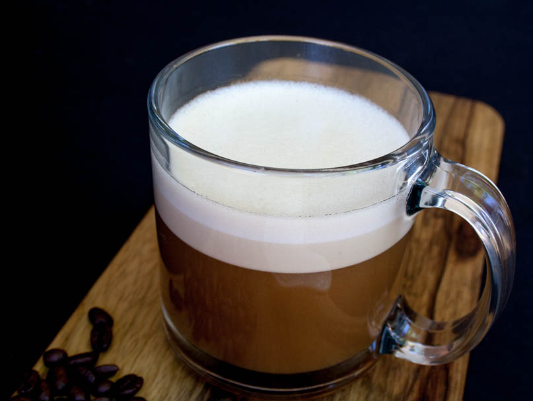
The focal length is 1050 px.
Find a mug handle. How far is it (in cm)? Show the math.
Location: (498, 253)
Edges: (434, 364), (478, 172)
Size in the image = sqrt((478 - 434)**2 + (364 - 172)**2) = 197 px
Physical size ~ 6.1 cm
Depth = focal length * physical size / size in the image = 1050 * 6.1 / 197 = 32.5 cm
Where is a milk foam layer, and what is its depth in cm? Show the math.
Location: (255, 194)
Edges: (154, 168), (403, 198)
Size in the image = sqrt((403 - 154)**2 + (198 - 168)**2) = 251 px
Physical size ~ 7.5 cm
Depth = focal length * physical size / size in the image = 1050 * 7.5 / 251 = 31.4 cm
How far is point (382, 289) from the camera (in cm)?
34.4
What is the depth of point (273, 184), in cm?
30.0
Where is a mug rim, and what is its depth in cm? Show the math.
Location: (353, 168)
Edges: (149, 98), (434, 120)
Size in the image = sqrt((434 - 149)**2 + (120 - 98)**2) = 286 px
Physical size ~ 8.8 cm
Depth = focal length * physical size / size in the image = 1050 * 8.8 / 286 = 32.3 cm
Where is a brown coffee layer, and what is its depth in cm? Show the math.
Location: (275, 308)
Edges: (164, 298), (386, 314)
Size in the image = sqrt((386 - 164)**2 + (314 - 298)**2) = 223 px
Physical size ~ 7.2 cm
Depth = focal length * physical size / size in the image = 1050 * 7.2 / 223 = 33.9 cm
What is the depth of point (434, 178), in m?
0.32
